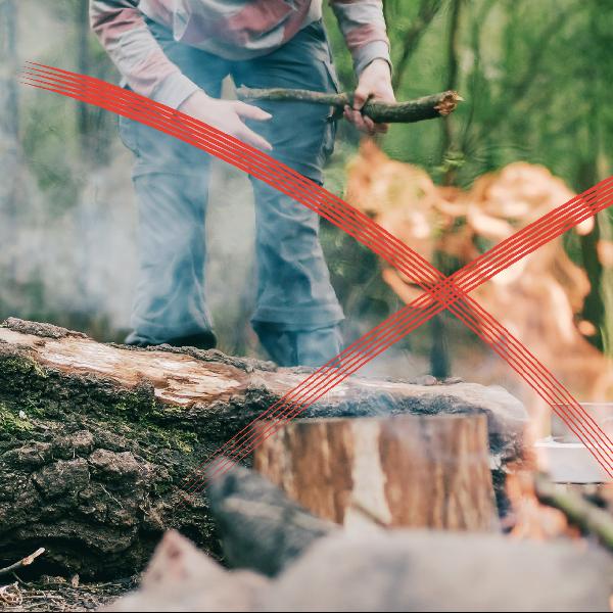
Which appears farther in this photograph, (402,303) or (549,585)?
(402,303)

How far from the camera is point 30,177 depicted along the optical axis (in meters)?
3.14

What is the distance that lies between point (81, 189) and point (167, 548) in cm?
194

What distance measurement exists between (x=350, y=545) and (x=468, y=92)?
252 centimetres

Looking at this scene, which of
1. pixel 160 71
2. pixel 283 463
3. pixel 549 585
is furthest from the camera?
pixel 160 71

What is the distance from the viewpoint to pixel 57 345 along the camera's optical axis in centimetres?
292

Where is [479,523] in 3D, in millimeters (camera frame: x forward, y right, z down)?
(2436, 584, 732)

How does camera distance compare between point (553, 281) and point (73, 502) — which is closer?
point (73, 502)

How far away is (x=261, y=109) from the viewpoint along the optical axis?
3098mm

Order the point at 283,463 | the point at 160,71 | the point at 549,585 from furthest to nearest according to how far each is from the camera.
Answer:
the point at 160,71
the point at 283,463
the point at 549,585

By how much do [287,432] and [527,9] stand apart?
90.1 inches

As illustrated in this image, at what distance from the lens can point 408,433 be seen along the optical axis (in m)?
2.44

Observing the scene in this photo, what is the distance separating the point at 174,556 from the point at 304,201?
1.86m

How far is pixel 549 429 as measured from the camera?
127 inches

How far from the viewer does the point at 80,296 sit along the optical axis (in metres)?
3.10

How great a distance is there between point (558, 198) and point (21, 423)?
2506 millimetres

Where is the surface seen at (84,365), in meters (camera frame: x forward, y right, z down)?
(2.89, -0.89, 0.23)

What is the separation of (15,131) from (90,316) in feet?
2.89

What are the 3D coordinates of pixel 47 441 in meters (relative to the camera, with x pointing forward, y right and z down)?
(2.77, -0.99, 0.52)

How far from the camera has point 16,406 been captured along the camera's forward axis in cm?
281

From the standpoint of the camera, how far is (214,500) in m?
1.79

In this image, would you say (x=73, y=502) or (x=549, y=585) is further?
(x=73, y=502)

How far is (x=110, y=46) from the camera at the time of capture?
3082 millimetres
